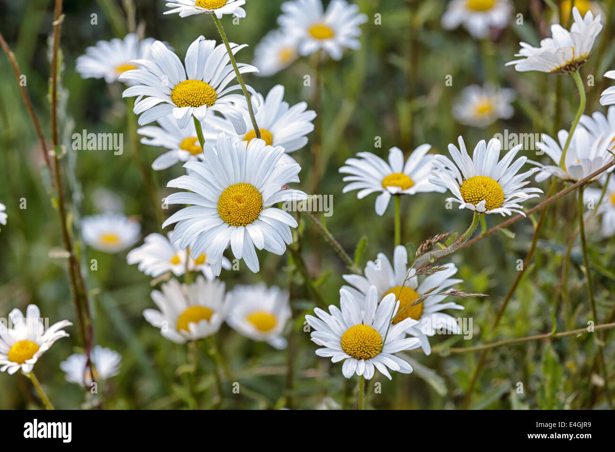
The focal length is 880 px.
Prompt: How far away from the viewer does the slender plant stalk at column 237, row 74 sit?
A) 156 mm
B) 302 mm
C) 584 mm
D) 1131 mm
Response: B) 302 mm

Prompt: How far away from the viewer does the yellow flower center at column 240, row 204 sit?
A) 1009 mm
B) 169 mm
C) 307 mm
D) 556 mm
Response: C) 307 mm

Prompt: How far away from the viewer does the yellow disc floret at column 193, row 94 sit?
A) 187 mm
B) 311 mm
Response: B) 311 mm

Prompt: I'm about to grab the slender plant stalk at column 237, row 74. How wide is it?
Response: 2 mm.

Prompt: Is the yellow flower center at column 240, row 204's width bigger than 40 mm?
A) Yes
B) No
Response: B) No

